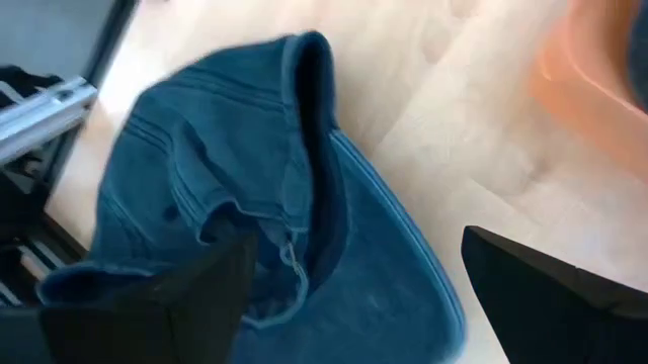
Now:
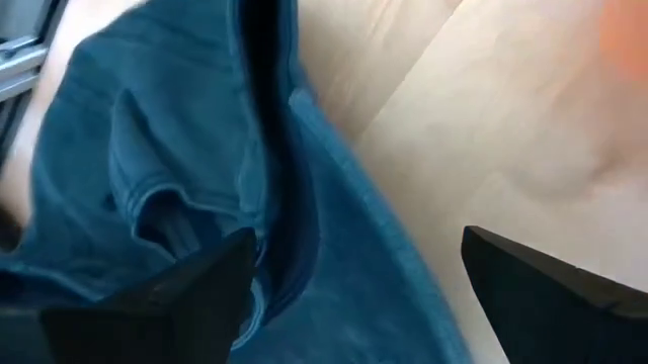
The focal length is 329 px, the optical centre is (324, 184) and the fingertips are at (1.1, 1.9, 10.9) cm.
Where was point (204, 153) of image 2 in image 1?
[251, 172]
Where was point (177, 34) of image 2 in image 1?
[232, 84]
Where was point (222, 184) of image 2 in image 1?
[266, 195]
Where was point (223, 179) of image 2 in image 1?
[267, 191]
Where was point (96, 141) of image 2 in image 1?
[155, 165]
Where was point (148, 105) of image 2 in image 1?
[205, 137]
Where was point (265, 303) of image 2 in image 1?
[309, 284]
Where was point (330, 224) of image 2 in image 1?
[357, 221]
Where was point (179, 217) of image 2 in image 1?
[227, 223]
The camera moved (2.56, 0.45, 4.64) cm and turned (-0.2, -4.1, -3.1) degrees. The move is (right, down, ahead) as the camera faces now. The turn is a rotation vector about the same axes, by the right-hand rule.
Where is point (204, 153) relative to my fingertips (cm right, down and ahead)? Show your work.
Match in image 1: (251, 172)
Lens distortion: small
With the camera's turn undone = (251, 172) rotated by (0.2, 4.1, 3.1) degrees = (276, 168)
Disparity in x = 276 - 204 = 72 px
Pixels from centre = 276 - 324 = -48 px
Depth = (focal length × move right - pixels from centre × move ahead) / disparity = (329 × 2.56 - (-48) × 4.64) / 72 = (842.24 - (-222.72)) / 72 = 1064.96 / 72 = 14.8 cm
Right of the camera = (x - centre x) × depth / focal length = (204 - 324) × 14.8 / 329 = -5.4 cm
Down from the camera = (y - centre y) × depth / focal length = (153 - 184) × 14.8 / 329 = -1.4 cm
From the fingertips = (right, down, depth) - fingertips = (-5.4, -1.4, 14.8) - (1.1, 1.9, 10.9) = (-6.5, -3.3, 3.9) cm
Between the fingers? no
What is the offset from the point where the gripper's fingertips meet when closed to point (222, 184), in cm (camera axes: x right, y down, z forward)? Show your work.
Match in image 1: (266, 195)
Lens distortion: small
With the camera's turn undone = (266, 195) rotated by (0.2, 4.1, 3.1) degrees = (290, 191)
Disparity in x = 290 - 222 = 68 px
Pixels from centre = 290 - 324 = -34 px
Depth = (focal length × move right - pixels from centre × move ahead) / disparity = (329 × 2.56 - (-34) × 4.64) / 68 = (842.24 - (-157.76)) / 68 = 1000 / 68 = 14.7 cm
Right of the camera = (x - centre x) × depth / focal length = (222 - 324) × 14.7 / 329 = -4.6 cm
Down from the camera = (y - centre y) × depth / focal length = (184 - 184) × 14.7 / 329 = 0.0 cm
From the fingertips = (right, down, depth) - fingertips = (-4.6, 0.0, 14.7) - (1.1, 1.9, 10.9) = (-5.7, -1.9, 3.8) cm
Between the fingers? no
